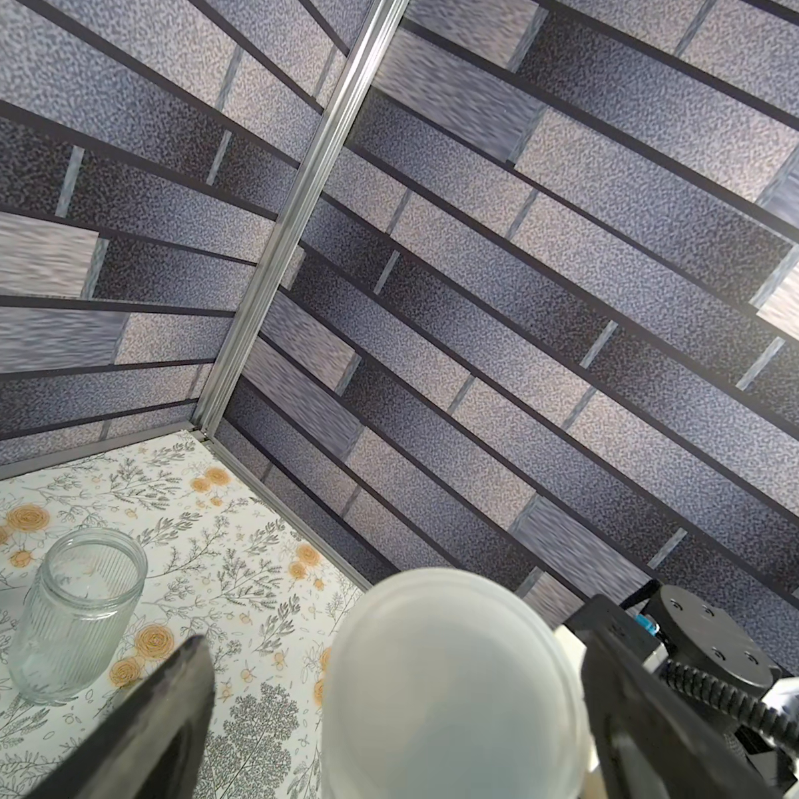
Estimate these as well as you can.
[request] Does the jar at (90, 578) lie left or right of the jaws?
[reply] left
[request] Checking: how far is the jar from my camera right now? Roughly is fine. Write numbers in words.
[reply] fourteen inches
